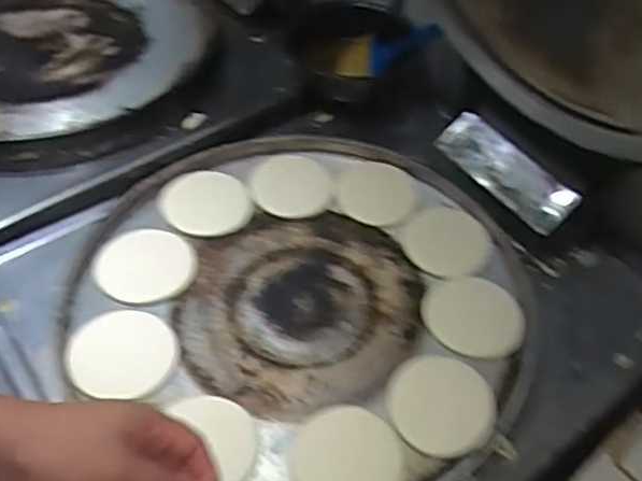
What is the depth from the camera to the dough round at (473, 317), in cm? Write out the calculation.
Edge pixels: (421, 316), (524, 316)
Actual size across the line of sight ≈ 11.7 cm
Size in pixels = 524 − 421 = 103 px
Focal length ≈ 670 px
Depth = focal length × actual size ÷ size in pixels = 670 × 11.7 ÷ 103 = 76.1 cm
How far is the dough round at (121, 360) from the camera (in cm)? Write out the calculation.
Edge pixels: (64, 353), (180, 353)
Actual size across the line of sight ≈ 12.1 cm
Size in pixels = 180 − 64 = 116 px
Depth = focal length × actual size ÷ size in pixels = 670 × 12.1 ÷ 116 = 69.9 cm
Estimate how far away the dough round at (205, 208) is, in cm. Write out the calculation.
Edge pixels: (156, 203), (253, 204)
Actual size across the line of sight ≈ 12.0 cm
Size in pixels = √((253 − 156)² + (204 − 203)²) = 97 px
Depth = focal length × actual size ÷ size in pixels = 670 × 12.0 ÷ 97 = 82.9 cm
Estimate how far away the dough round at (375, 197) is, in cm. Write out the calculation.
Edge pixels: (334, 194), (417, 194)
Actual size across the line of sight ≈ 10.6 cm
Size in pixels = 417 − 334 = 83 px
Depth = focal length × actual size ÷ size in pixels = 670 × 10.6 ÷ 83 = 85.6 cm
